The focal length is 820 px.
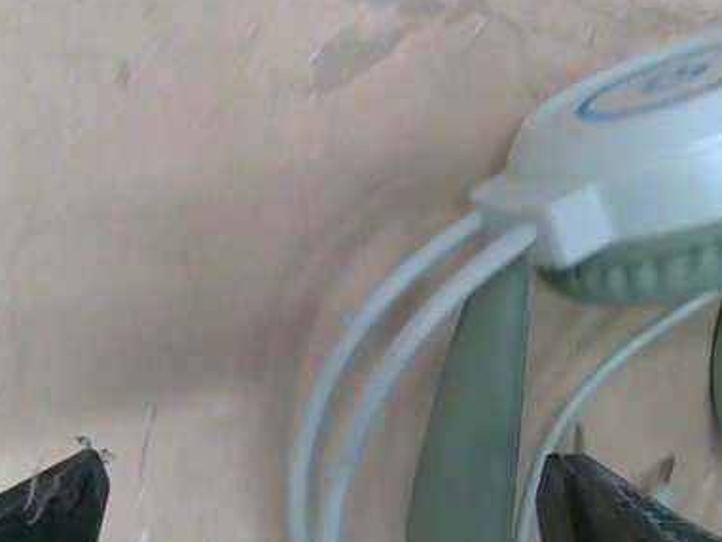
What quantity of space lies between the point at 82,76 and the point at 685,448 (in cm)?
23.4

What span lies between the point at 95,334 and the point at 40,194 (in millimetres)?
39

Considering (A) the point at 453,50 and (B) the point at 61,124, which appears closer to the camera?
(B) the point at 61,124

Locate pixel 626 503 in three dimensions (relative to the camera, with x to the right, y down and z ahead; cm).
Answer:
(4.0, 3.5, 12.0)

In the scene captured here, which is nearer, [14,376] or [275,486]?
[14,376]

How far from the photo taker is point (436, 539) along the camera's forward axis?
0.216m

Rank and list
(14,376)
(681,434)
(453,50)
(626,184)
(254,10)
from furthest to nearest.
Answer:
(681,434) → (453,50) → (254,10) → (14,376) → (626,184)

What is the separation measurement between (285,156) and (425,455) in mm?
93

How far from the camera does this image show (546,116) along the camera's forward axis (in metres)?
0.234

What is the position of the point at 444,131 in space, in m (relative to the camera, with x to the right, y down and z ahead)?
(0.026, -0.042, 0.255)

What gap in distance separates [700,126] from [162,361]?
149 millimetres

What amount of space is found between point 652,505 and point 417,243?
14.0 cm

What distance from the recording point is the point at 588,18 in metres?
0.274

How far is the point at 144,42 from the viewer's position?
224 millimetres

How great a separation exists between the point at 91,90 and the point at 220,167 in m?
0.038

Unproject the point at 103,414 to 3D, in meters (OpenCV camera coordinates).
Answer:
(-0.069, 0.039, 0.219)

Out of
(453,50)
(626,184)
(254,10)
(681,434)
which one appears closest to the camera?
(626,184)

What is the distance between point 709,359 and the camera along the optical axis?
0.960 ft

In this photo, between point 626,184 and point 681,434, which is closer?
point 626,184

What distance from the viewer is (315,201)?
24.0 centimetres

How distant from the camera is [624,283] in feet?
0.647

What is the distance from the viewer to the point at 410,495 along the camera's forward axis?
0.250 meters

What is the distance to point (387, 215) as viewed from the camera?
24.8 centimetres
